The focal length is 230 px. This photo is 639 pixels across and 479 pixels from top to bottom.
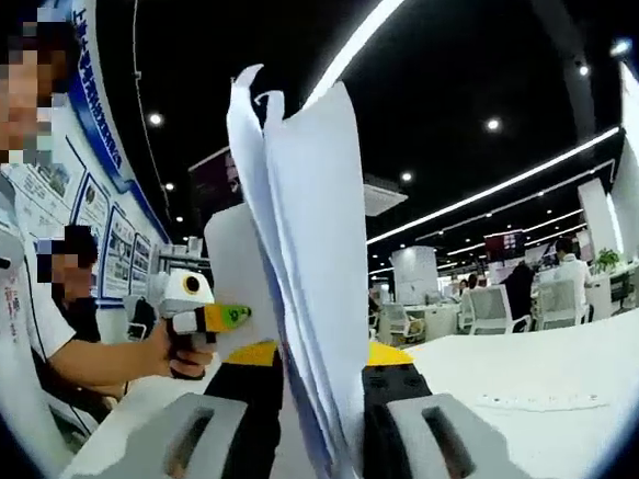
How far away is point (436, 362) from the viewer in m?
0.567

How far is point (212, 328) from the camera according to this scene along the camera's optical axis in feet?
0.606

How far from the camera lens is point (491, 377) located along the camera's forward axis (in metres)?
0.353

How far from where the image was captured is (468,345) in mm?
682

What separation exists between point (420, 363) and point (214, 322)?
64.0 cm

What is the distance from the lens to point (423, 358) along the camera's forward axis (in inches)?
24.50

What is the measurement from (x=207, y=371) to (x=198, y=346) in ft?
1.205

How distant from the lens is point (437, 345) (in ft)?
2.512

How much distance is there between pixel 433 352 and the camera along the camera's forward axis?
67.9cm

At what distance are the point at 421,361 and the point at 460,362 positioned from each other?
13.1 centimetres

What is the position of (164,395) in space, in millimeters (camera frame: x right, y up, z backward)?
(-289, -293, -285)

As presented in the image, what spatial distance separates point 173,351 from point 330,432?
0.246 meters

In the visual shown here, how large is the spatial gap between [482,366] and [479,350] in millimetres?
196

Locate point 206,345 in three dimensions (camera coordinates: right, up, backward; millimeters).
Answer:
(-125, -118, -215)

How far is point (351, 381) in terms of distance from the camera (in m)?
0.079

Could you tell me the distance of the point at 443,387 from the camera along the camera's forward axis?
378mm

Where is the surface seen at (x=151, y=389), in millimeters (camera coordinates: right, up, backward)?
(-326, -293, -286)

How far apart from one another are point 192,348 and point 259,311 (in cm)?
12.4
